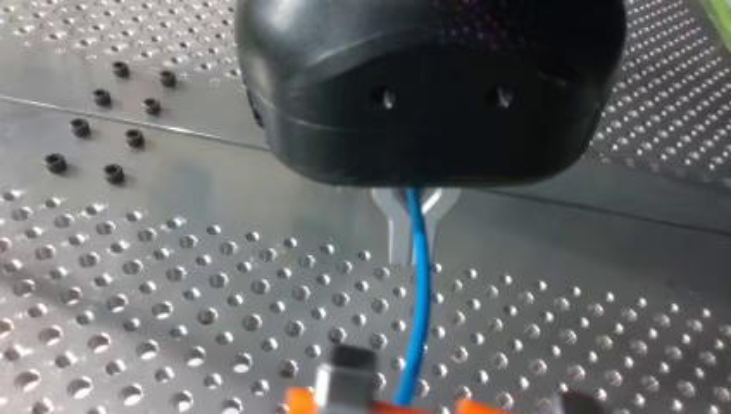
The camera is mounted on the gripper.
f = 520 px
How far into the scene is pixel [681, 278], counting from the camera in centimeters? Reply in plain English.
Somewhere near 31.8 centimetres.
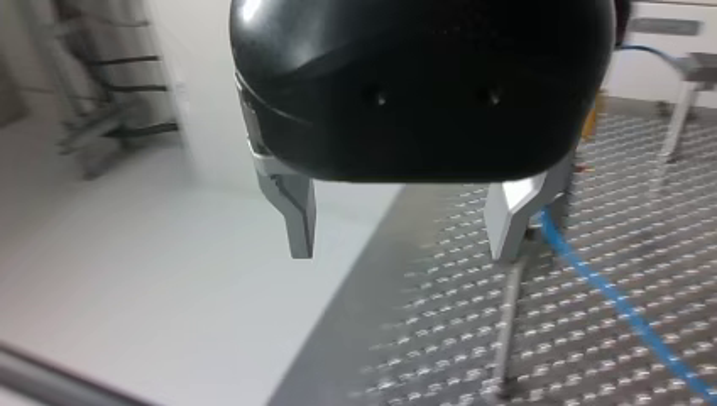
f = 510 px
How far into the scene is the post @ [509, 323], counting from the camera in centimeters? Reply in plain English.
Somewhere near 29.4 centimetres.
